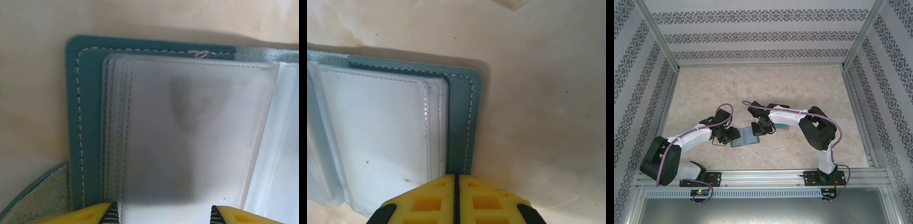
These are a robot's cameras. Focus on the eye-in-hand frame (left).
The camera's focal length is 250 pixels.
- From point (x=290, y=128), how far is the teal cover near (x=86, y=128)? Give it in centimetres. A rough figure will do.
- Looks like 9 cm.
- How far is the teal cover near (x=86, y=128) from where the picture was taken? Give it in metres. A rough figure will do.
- Roughly 0.08 m.
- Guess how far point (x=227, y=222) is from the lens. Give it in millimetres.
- That's 72 mm.
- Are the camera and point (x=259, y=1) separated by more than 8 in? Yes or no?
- no
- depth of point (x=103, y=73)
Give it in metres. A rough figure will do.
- Looks like 0.08 m.
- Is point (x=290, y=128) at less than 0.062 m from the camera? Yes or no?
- no
